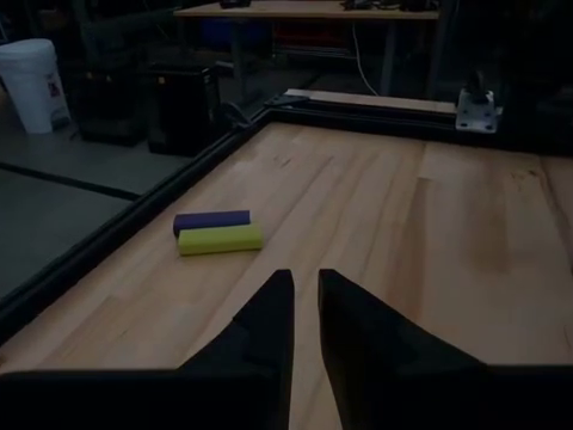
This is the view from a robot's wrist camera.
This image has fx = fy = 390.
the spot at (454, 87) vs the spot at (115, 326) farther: the spot at (454, 87)
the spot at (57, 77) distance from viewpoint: 2.84m
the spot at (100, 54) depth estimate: 2.95m
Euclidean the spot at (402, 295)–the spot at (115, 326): 0.22m
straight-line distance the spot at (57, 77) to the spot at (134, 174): 1.26m
